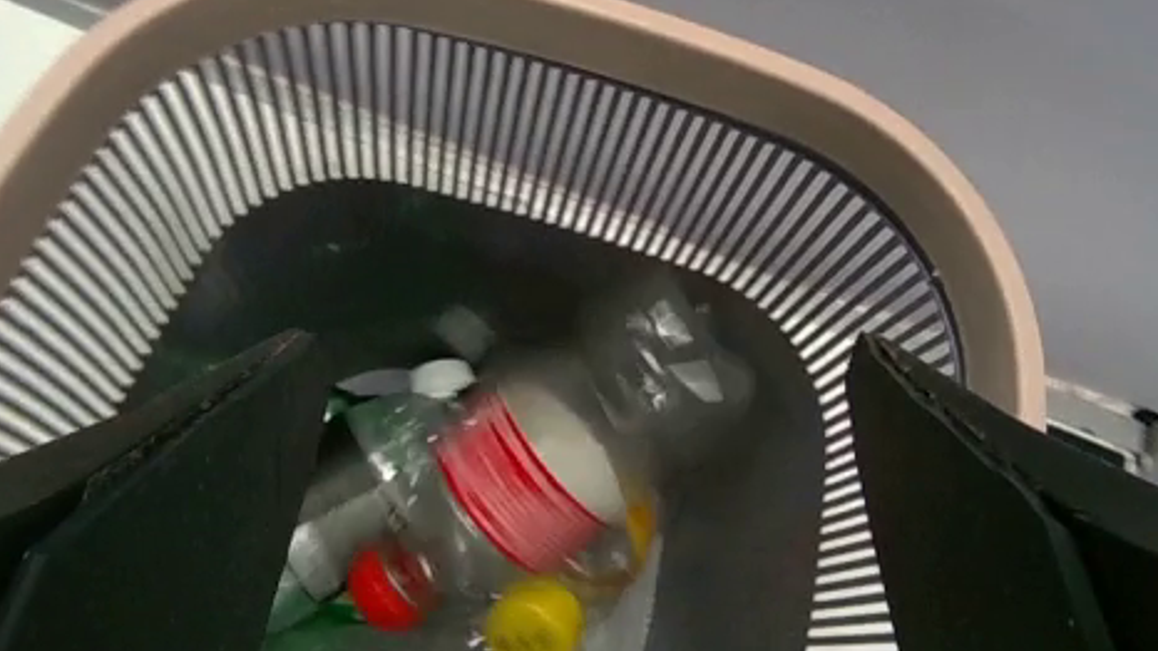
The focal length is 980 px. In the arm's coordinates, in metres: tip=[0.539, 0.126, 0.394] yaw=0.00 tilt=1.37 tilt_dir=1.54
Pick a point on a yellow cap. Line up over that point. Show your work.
Yellow cap: at (535, 619)
Spot straight below the gripper: (496, 584)
Gap right in the image ≈ 0.014 m
Gap up in the image ≈ -0.013 m
Image right, in the arm's axes = (cos(yaw), sin(yaw)) = (cos(0.00), sin(0.00)) = (1.000, 0.000)
Image up, in the arm's axes = (-sin(yaw), cos(yaw)) = (0.000, 1.000)
Move = gap right · image right + gap up · image up = 0.014 · (1.000, 0.000) + (-0.013) · (0.000, 1.000) = (0.014, -0.013) m
New position = tip + move = (0.539, 0.126) + (0.014, -0.013) = (0.553, 0.113) m
Distance to move = √(0.014² + (-0.013)²) = 0.019 m
Lined up already (within 0.02 m)? 0.019 < 0.02, so yes
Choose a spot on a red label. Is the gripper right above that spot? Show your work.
Red label: at (518, 505)
Spot straight below the gripper: (496, 584)
Gap right in the image ≈ 0.005 m
Gap up in the image ≈ 0.025 m
Image right, in the arm's axes = (cos(yaw), sin(yaw)) = (cos(0.00), sin(0.00)) = (1.000, 0.000)
Image up, in the arm's axes = (-sin(yaw), cos(yaw)) = (0.000, 1.000)
Move = gap right · image right + gap up · image up = 0.005 · (1.000, 0.000) + 0.025 · (0.000, 1.000) = (0.005, 0.025) m
New position = tip + move = (0.539, 0.126) + (0.005, 0.025) = (0.544, 0.151) m
Distance to move = √(0.005² + 0.025²) = 0.025 m
Lined up (within 0.02 m)? 0.025 ≥ 0.02, so no
